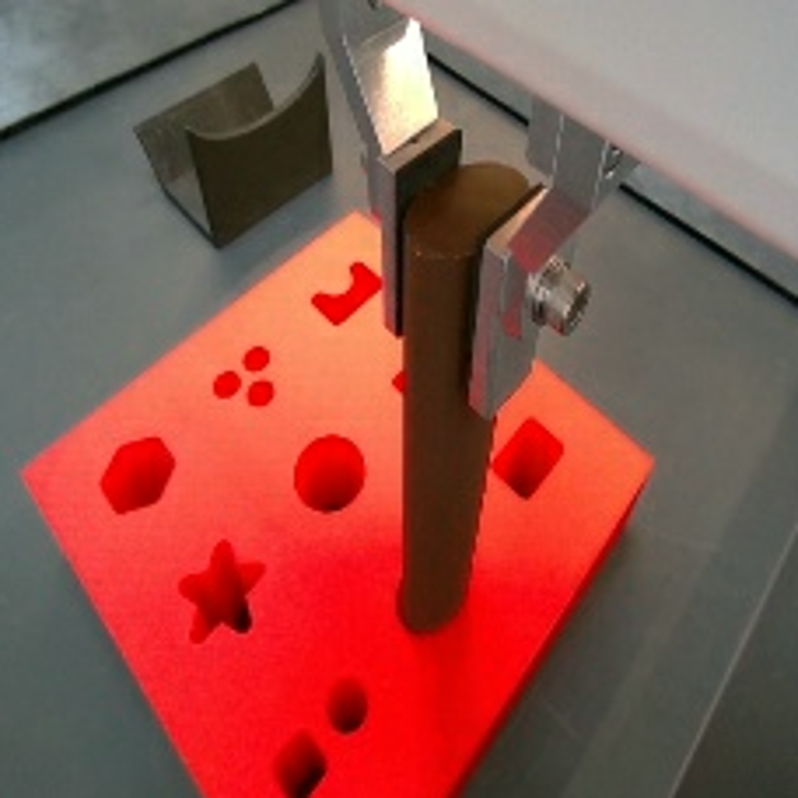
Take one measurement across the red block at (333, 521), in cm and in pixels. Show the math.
True size ≈ 22.3 cm
Opposite edges: (190, 341), (496, 728)
Size in pixels = sqrt((496 - 190)^2 + (728 - 341)^2) = 493 px
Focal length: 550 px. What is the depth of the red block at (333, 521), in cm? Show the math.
Depth = focal length * true size / size in pixels = 550 * 22.3 / 493 = 24.9 cm
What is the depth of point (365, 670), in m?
0.227
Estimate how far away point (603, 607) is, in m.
0.296
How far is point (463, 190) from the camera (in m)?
0.125
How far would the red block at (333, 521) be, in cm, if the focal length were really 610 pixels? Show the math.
Depth = focal length * true size / size in pixels = 610 * 22.3 / 493 = 27.6 cm
